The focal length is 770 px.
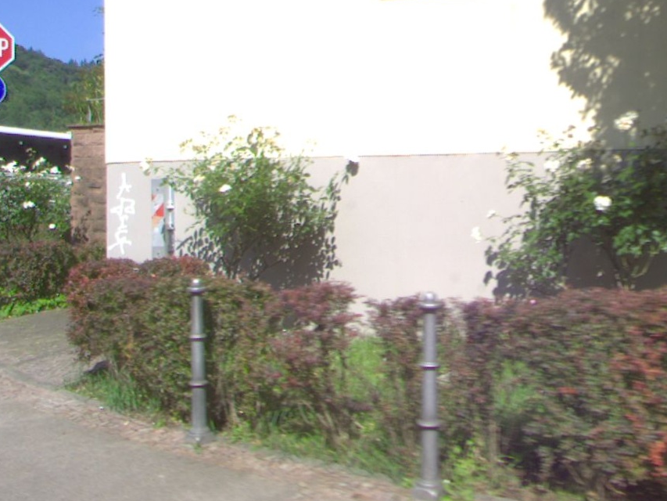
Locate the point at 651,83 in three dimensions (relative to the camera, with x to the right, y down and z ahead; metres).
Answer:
(2.51, -1.26, 5.74)

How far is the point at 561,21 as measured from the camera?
19.7ft

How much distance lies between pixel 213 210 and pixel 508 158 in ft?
9.77

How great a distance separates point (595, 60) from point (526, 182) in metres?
1.10

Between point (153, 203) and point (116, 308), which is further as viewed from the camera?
point (153, 203)

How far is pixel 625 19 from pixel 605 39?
0.69 ft

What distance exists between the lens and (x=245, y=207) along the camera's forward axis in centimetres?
650

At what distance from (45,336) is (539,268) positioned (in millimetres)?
5414

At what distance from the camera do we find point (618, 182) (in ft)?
18.2

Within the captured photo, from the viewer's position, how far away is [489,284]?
641 cm

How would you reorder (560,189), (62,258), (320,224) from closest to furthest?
(560,189), (320,224), (62,258)

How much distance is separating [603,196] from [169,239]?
4267 mm

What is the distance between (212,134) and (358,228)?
155 centimetres

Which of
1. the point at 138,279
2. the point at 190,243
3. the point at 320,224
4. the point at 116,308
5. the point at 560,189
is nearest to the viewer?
the point at 116,308

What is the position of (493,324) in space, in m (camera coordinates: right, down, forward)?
(1.25, 0.56, 5.95)

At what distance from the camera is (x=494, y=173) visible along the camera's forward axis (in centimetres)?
633

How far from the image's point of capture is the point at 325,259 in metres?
7.08

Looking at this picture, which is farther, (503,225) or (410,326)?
(410,326)

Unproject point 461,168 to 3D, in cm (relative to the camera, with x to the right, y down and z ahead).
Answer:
(109, -67, 644)

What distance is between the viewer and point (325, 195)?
7020 mm

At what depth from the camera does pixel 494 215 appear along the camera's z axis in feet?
20.8

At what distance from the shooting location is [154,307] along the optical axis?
499 cm
